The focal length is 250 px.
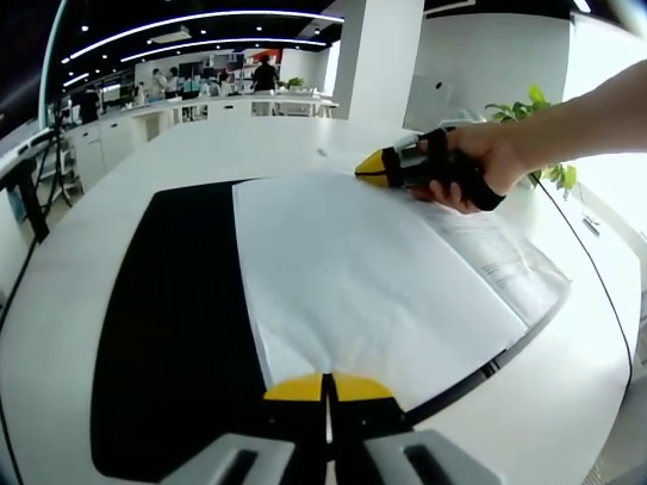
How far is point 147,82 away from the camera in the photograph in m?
3.355

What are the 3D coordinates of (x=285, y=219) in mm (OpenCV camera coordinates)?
(-37, -22, 241)

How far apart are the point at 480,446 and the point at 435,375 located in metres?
0.055

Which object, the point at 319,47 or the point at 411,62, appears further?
the point at 319,47

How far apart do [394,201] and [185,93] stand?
593.0cm

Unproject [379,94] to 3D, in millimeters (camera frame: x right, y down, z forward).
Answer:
(642, -1734, 2524)

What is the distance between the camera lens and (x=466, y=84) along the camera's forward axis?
7.373 feet

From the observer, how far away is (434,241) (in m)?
0.225

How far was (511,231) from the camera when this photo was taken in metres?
0.280

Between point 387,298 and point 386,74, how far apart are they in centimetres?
305.0

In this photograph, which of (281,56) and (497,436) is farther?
(281,56)

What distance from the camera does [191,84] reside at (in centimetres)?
407.7

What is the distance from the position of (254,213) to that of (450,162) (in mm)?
225

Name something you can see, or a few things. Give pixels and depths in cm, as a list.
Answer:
- blank page [346, 272]: 18.5 cm

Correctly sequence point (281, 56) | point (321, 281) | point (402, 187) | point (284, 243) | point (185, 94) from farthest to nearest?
1. point (281, 56)
2. point (185, 94)
3. point (402, 187)
4. point (284, 243)
5. point (321, 281)

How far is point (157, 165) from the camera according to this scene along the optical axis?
1.242 feet

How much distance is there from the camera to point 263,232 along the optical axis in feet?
0.720

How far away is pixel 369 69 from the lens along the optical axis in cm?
229.2
